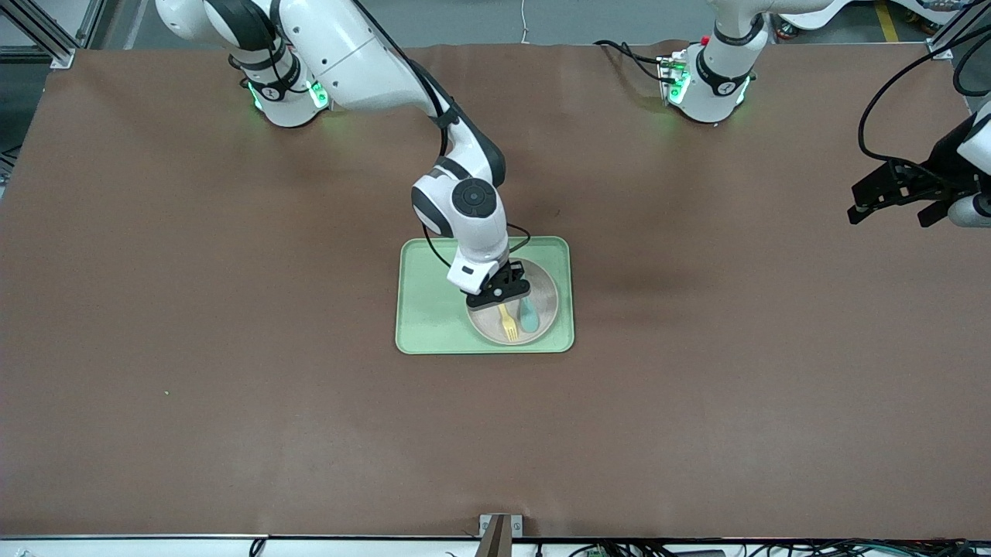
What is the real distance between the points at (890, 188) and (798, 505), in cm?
68.1
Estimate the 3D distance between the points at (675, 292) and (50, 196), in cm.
149.5
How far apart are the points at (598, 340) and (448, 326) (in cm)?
32.4
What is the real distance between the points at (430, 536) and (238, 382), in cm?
51.0
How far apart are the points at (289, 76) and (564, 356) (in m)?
0.893
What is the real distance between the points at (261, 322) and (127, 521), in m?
0.441
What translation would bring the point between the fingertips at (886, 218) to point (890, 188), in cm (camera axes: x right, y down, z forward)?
-6.0, -2.4, -8.4
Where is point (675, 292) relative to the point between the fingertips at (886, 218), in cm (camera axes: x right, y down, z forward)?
-10.4, 10.8, 47.4
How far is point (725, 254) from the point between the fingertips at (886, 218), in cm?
50.6
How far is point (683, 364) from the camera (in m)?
1.074
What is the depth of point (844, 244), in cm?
116.5
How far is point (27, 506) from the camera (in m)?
0.991
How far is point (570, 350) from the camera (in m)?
1.082
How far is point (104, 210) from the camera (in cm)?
123.2
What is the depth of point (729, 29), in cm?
104.1
